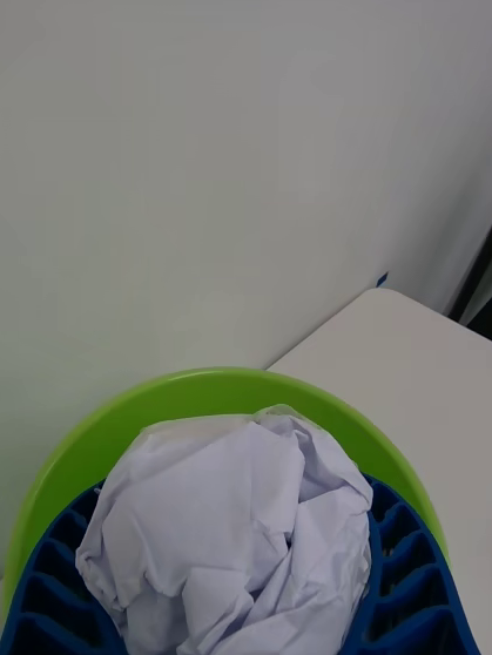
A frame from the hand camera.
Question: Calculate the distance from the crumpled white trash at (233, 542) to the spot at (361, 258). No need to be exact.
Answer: 53 cm

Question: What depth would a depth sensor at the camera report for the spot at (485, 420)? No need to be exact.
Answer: 51 cm

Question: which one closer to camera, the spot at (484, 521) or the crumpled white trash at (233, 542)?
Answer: the crumpled white trash at (233, 542)

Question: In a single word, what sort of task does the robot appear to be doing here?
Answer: Tidying

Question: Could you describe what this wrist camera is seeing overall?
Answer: A crumpled white wad, which looks like paper or thin sheeting, is held between two ribbed blue gripper fingers. Behind and below it is a round, bright green container, next to a pale flat surface with a rounded corner. A plain, light grey wall fills most of the upper part of the view.

